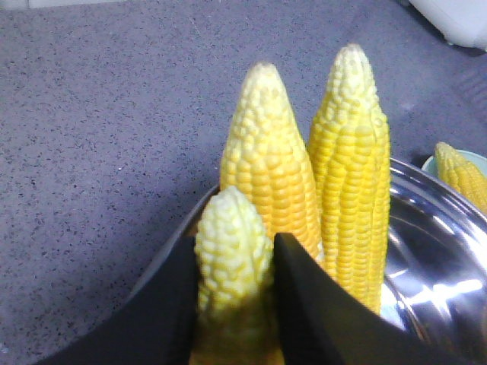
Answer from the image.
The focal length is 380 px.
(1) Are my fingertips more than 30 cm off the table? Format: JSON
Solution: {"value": false}
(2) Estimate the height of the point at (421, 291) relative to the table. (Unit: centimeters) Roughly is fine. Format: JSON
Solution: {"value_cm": 8}
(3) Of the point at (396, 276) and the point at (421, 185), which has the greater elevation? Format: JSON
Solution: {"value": "point at (421, 185)"}
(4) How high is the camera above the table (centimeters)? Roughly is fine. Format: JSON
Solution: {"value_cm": 29}
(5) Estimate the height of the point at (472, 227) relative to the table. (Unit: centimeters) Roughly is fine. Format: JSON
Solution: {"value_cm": 13}
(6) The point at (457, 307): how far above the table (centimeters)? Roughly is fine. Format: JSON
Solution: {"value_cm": 9}
